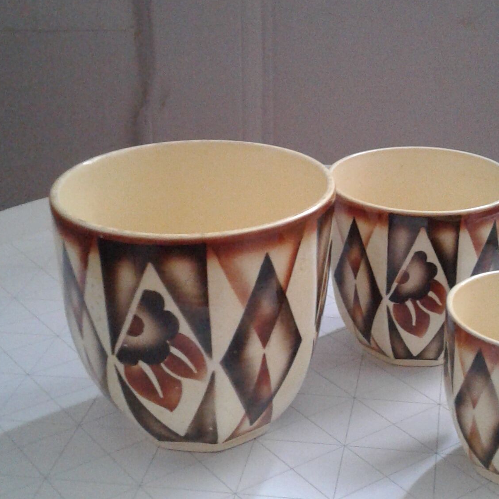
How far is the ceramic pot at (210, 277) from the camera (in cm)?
47.6
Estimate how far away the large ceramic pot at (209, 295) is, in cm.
47.6
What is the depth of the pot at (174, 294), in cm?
47.6
